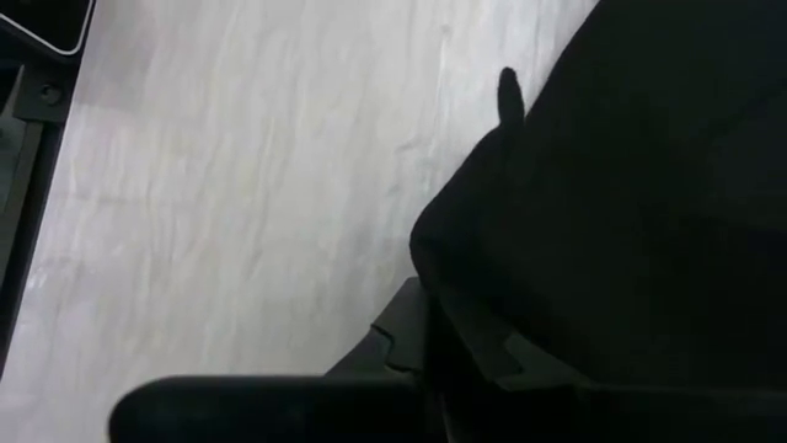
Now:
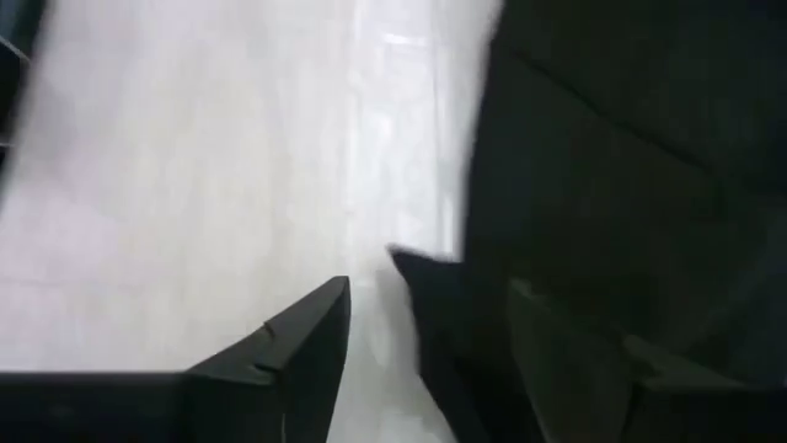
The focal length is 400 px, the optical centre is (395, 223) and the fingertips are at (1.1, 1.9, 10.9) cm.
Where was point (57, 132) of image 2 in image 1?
[127, 45]
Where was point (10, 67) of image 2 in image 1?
out of view
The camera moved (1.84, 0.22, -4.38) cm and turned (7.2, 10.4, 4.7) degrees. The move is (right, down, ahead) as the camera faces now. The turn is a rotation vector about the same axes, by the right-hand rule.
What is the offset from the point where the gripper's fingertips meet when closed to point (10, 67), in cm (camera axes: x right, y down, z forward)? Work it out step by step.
In image 1: out of view, so can't triangulate
Estimated depth ≈ 17.2 cm
Right of the camera ≈ -16.8 cm
Down from the camera ≈ -6.8 cm
Offset = (right, down, depth) − fingertips = (-16.8, -6.8, 17.2) − (1.1, 1.9, 10.9) = (-17.9, -8.7, 6.3) cm
Is that point where the fingertips would close? no
